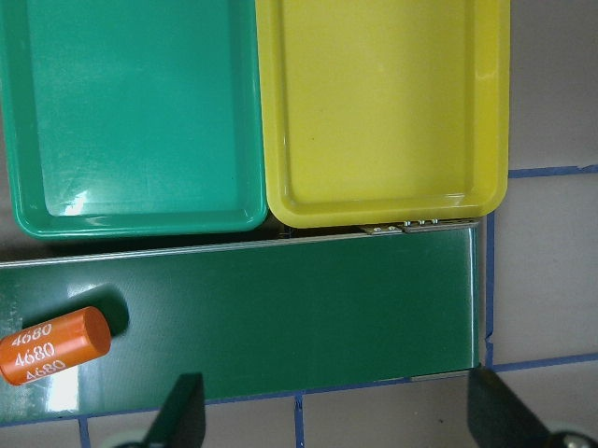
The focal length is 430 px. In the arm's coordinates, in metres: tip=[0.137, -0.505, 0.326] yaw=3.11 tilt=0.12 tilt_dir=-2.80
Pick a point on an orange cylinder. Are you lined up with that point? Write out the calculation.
Orange cylinder: at (44, 349)
Going straight down, the gripper lands at: (285, 266)
Offset right in the image ≈ -0.216 m
Offset up in the image ≈ -0.063 m
Image right, in the arm's axes = (cos(yaw), sin(yaw)) = (cos(3.11), sin(3.11)) = (-1.000, 0.032)
Image up, in the arm's axes = (-sin(yaw), cos(yaw)) = (-0.032, -1.000)
Move = offset right × image right + offset up × image up = -0.216 × (-1.000, 0.032) + (-0.063) × (-0.032, -1.000) = (0.218, 0.056) m
New position = tip + move = (0.137, -0.505) + (0.218, 0.056) = (0.355, -0.449) m
Distance to move = √(0.218² + 0.056²) = 0.225 m
Lined up (within 0.02 m)? 0.225 ≥ 0.02, so no
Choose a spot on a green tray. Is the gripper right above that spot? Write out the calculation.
Green tray: at (132, 95)
Going straight down, the gripper lands at: (285, 266)
Offset right in the image ≈ -0.149 m
Offset up in the image ≈ 0.173 m
Image right, in the arm's axes = (cos(yaw), sin(yaw)) = (cos(3.11), sin(3.11)) = (-1.000, 0.032)
Image up, in the arm's axes = (-sin(yaw), cos(yaw)) = (-0.032, -1.000)
Move = offset right × image right + offset up × image up = -0.149 × (-1.000, 0.032) + 0.173 × (-0.032, -1.000) = (0.143, -0.178) m
New position = tip + move = (0.137, -0.505) + (0.143, -0.178) = (0.280, -0.683) m
Distance to move = √(0.143² + (-0.178)²) = 0.228 m
Lined up (within 0.02 m)? 0.228 ≥ 0.02, so no
